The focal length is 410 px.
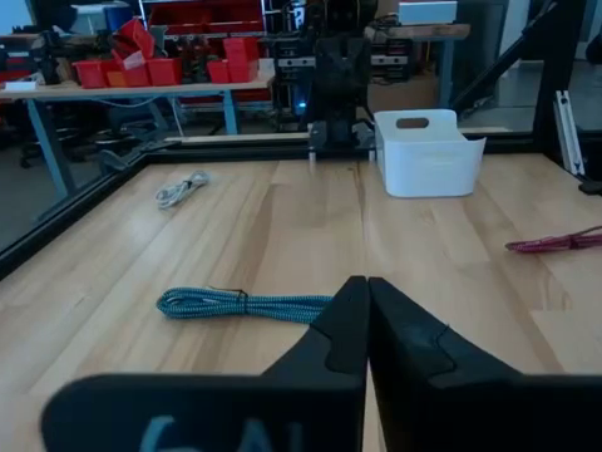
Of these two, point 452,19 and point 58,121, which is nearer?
point 452,19

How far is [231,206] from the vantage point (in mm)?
587

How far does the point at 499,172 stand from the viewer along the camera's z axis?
0.63 meters

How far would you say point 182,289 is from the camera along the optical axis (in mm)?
380

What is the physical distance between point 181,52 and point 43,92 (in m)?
0.79

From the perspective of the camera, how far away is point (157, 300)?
1.306ft

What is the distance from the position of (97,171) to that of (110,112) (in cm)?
52.1

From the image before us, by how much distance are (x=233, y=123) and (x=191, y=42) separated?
20.62 inches

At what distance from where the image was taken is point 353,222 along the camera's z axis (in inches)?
20.21

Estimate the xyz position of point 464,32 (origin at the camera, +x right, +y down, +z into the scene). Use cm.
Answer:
(85.8, -101.5, 205.8)

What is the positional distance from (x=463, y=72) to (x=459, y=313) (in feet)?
8.58

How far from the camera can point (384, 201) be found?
56.1cm

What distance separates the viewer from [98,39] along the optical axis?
2520mm

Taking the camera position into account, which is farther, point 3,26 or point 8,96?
point 3,26

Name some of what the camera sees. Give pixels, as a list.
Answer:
- teal cable (245,303)

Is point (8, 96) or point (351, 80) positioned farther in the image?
point (8, 96)

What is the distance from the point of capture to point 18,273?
470 millimetres

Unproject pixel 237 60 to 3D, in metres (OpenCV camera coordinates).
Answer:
(-0.325, -0.858, 2.152)
